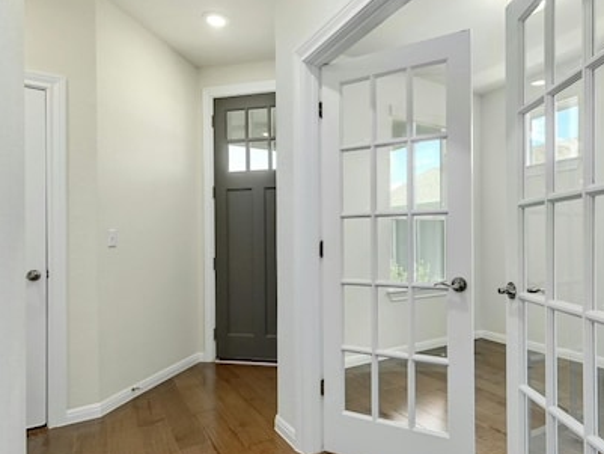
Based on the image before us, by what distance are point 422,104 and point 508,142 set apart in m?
0.47

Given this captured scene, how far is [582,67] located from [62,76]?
8.97 ft

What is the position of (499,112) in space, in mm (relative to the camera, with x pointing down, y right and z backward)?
(-1179, 2054, -4092)

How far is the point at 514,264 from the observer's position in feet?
4.65

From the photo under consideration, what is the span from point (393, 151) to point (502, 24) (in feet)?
6.08

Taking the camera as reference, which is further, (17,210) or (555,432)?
(17,210)

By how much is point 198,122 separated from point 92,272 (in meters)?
1.70

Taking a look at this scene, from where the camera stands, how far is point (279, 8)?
7.88 feet

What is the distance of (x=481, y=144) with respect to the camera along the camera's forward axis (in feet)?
14.2

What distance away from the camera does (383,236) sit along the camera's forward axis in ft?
6.24

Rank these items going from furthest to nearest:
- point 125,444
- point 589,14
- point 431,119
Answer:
point 125,444, point 431,119, point 589,14

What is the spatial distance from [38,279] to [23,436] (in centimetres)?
124

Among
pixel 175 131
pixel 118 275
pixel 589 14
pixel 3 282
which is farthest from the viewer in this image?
pixel 175 131

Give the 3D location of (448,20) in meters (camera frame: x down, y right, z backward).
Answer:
(-1.46, 1.05, -2.87)

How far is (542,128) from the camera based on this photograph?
4.21 ft

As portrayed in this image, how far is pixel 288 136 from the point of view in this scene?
2.21m

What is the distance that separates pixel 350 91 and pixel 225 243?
2118 millimetres

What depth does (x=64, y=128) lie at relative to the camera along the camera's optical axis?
2615 millimetres

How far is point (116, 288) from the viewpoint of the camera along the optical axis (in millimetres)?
2862

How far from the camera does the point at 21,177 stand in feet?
5.21

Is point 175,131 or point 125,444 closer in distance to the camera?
point 125,444

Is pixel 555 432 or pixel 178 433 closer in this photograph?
pixel 555 432

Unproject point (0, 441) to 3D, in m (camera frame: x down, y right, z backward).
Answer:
(0.60, -0.83, -1.19)
